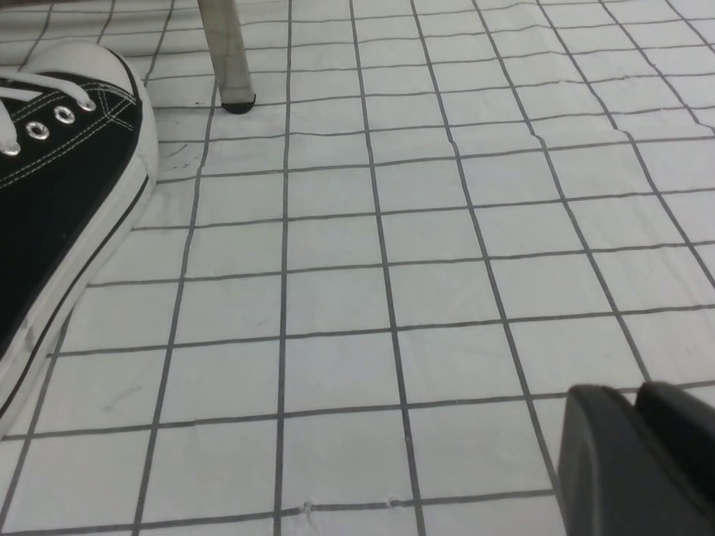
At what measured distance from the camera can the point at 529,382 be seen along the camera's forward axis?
0.870 feet

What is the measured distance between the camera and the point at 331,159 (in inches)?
15.06

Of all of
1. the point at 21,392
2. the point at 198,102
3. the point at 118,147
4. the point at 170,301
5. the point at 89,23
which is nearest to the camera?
the point at 21,392

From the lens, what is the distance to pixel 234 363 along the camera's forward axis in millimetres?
280

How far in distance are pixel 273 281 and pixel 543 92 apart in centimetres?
22.1

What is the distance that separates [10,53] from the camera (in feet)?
1.638

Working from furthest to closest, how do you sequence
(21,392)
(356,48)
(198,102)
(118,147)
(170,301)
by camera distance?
(356,48) > (198,102) > (118,147) > (170,301) > (21,392)

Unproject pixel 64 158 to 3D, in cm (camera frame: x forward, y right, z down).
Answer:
(31.7, -13.7, -5.1)

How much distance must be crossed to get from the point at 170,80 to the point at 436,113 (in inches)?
7.17

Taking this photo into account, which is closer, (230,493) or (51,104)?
(230,493)

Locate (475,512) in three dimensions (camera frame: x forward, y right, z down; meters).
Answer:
(0.228, 0.040, 0.083)

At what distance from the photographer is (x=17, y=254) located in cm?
27.6

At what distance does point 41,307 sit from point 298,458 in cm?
12.5

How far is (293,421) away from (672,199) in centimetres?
22.1

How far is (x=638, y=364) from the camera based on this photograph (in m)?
0.269

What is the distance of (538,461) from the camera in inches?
9.46

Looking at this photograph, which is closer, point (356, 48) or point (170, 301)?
point (170, 301)

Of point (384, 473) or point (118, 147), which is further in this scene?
point (118, 147)

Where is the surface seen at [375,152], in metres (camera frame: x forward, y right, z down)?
(0.386, 0.010, -0.066)

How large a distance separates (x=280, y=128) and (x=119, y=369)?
0.616 ft

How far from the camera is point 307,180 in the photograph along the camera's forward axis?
0.369 metres

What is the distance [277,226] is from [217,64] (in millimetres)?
123

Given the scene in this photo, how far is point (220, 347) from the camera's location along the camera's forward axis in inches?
11.27
